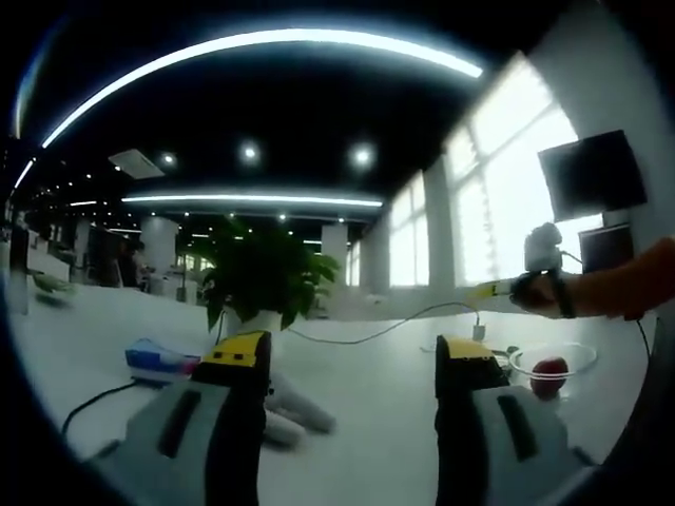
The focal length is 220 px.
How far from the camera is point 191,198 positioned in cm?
381.9

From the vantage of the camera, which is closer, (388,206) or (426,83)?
(426,83)

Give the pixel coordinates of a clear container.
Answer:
[551,364]

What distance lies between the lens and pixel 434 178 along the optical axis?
9.158 ft

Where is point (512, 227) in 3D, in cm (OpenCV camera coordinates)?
(136.3, -12.6, 146.5)

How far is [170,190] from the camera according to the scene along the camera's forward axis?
355.7 cm

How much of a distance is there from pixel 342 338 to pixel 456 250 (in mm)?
1978

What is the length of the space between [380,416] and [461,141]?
2.69 m

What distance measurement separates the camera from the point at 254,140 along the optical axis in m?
2.84

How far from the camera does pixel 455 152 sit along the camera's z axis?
227.7 centimetres

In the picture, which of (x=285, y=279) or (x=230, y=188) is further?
(x=230, y=188)

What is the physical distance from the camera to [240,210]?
182.76 inches

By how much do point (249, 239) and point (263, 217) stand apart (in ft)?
15.96

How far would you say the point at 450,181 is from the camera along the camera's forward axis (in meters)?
2.40

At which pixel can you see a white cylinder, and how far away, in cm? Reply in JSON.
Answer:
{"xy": [297, 405], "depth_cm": 20.7}

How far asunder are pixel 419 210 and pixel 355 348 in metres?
3.00

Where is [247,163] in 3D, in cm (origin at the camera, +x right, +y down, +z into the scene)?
(-164.8, -131.2, 330.7)

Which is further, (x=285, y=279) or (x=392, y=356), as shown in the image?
(x=392, y=356)

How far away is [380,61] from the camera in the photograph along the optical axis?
1738 mm

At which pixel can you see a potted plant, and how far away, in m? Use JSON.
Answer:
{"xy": [259, 279], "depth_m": 0.412}
